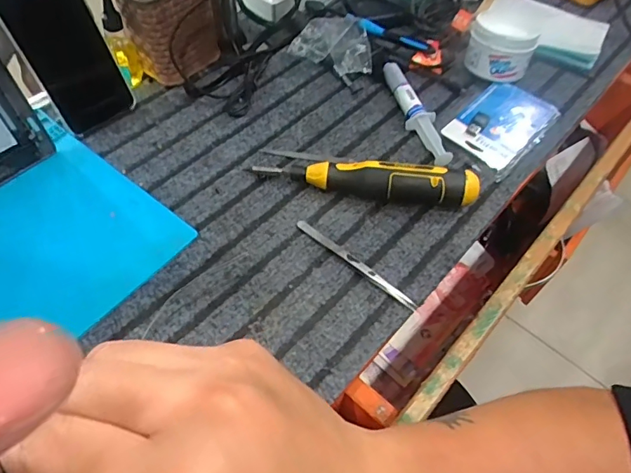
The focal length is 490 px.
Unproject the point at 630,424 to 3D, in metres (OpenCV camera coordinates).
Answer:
(0.170, 0.102, 0.265)

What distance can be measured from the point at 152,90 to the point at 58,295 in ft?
0.88

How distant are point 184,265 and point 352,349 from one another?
166mm

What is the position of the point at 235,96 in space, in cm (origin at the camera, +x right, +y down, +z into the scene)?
(-9.2, -16.0, 55.8)

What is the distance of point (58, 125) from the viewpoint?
1.695 ft

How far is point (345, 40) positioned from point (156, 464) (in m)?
0.54

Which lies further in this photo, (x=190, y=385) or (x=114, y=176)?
(x=114, y=176)

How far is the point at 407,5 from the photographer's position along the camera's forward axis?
2.118ft

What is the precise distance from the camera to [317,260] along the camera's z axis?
0.45 meters

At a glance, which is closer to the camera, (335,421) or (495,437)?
(335,421)

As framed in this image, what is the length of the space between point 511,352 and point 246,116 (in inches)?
39.86

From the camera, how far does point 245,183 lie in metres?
0.49

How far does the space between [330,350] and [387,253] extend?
0.354 ft

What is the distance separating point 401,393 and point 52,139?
468 millimetres

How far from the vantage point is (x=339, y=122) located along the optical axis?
548mm

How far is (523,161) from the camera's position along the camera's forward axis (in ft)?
1.73

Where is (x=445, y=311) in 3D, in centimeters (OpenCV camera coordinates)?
(16.5, 9.6, 62.3)

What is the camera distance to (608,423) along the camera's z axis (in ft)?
0.87

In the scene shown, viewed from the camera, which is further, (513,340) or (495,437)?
(513,340)

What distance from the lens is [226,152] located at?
0.51 metres

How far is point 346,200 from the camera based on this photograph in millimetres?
483

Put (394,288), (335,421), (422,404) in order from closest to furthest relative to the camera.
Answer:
(335,421) < (422,404) < (394,288)

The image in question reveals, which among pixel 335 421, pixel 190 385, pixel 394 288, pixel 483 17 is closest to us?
pixel 190 385
